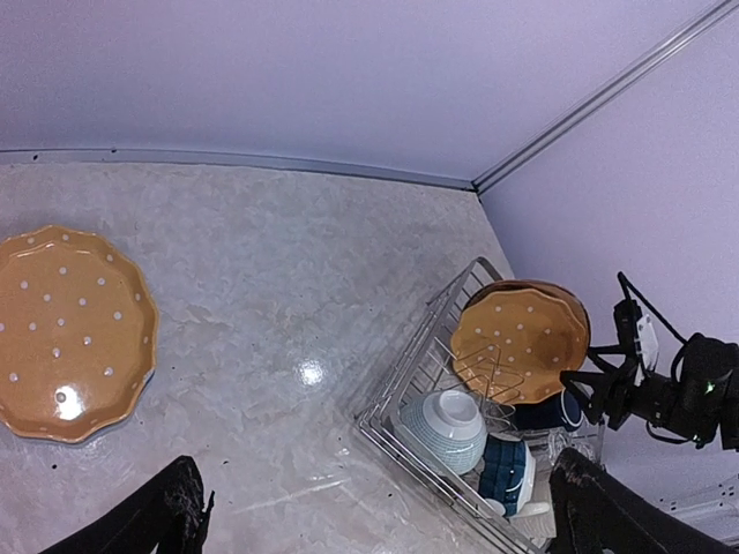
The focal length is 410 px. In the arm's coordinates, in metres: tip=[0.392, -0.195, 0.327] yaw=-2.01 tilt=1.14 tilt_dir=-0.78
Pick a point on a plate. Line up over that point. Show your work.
Plate: at (77, 311)
Spot straight below the gripper: (172, 489)
Error right in the picture ≈ -0.121 m
Error up in the picture ≈ 0.134 m
Picture right, in the arm's axes = (cos(yaw), sin(yaw)) = (cos(-2.01), sin(-2.01)) = (-0.425, -0.905)
Picture up, in the arm's axes = (-sin(yaw), cos(yaw)) = (0.905, -0.425)
Move = error right × picture right + error up × picture up = -0.121 × (-0.425, -0.905) + 0.134 × (0.905, -0.425) = (0.173, 0.053) m
Target = tip + move = (0.392, -0.195) + (0.173, 0.053) = (0.565, -0.142) m
Length of the move = √(0.173² + 0.053²) = 0.181 m
Lined up before the move (within 0.02 m)? 0.181 ≥ 0.02, so no
